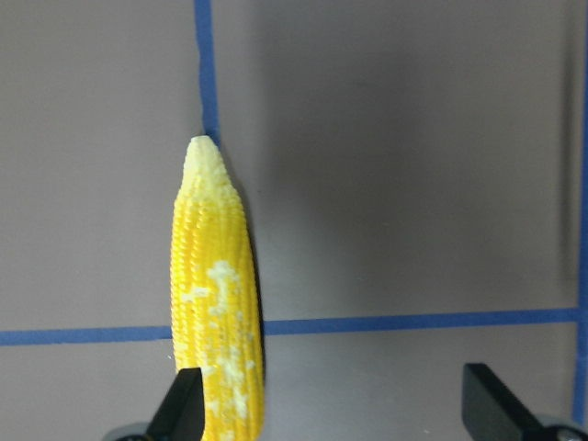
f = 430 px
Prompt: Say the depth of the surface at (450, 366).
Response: 29.1 cm

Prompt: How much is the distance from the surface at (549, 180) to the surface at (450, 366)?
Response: 13.9 cm

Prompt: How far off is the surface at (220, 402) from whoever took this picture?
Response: 24.0 cm

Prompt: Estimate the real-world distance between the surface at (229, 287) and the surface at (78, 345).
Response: 12.6 cm

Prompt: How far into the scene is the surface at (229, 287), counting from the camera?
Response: 23.6 cm

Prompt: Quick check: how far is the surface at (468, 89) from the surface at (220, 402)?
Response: 23.9 cm

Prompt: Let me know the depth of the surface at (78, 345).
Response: 28.3 cm

